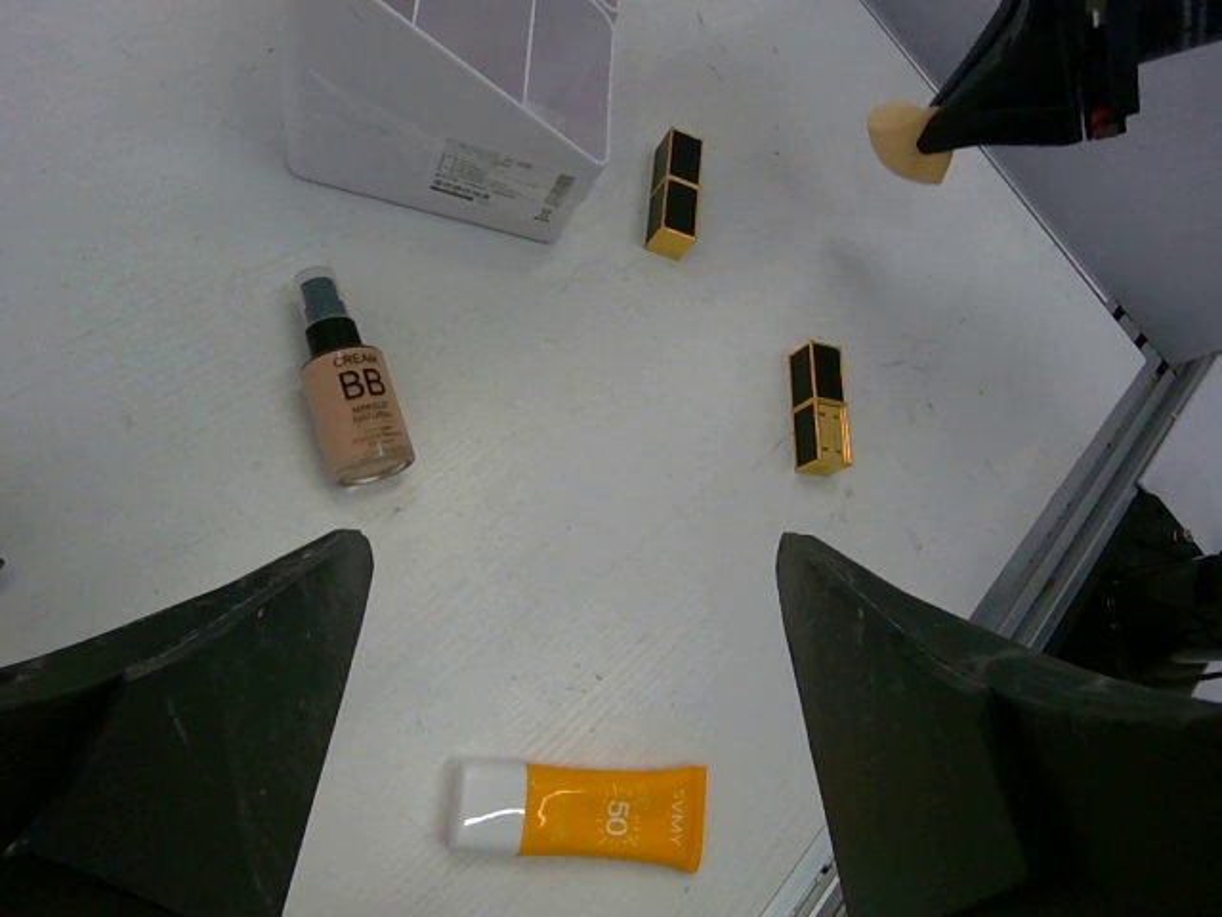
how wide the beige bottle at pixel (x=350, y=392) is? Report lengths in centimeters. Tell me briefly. 3.5 centimeters, roughly.
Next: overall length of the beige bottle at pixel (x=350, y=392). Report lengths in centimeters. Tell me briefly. I'd put the beige bottle at pixel (x=350, y=392) at 10.0 centimeters.
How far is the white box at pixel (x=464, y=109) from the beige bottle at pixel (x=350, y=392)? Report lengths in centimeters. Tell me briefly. Straight line: 12.9 centimeters.
